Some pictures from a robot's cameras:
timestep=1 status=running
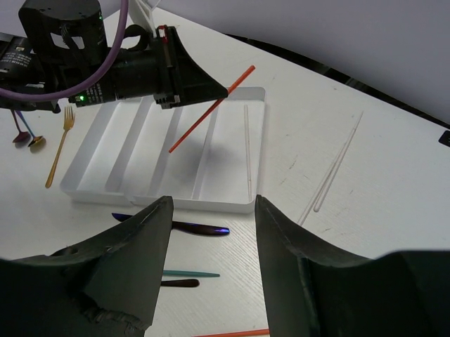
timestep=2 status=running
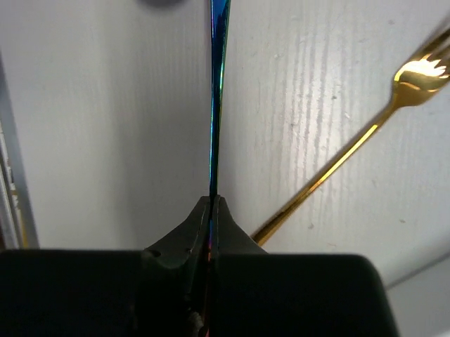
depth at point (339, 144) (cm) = 15.9
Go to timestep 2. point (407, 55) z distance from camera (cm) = 14.5
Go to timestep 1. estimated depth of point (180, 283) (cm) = 40.9
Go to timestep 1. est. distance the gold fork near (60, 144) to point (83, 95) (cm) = 35.6
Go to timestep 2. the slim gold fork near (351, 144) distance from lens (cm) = 15.9
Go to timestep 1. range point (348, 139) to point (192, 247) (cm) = 33.6
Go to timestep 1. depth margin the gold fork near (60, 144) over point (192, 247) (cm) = 17.5
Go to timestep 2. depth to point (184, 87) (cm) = 16.0
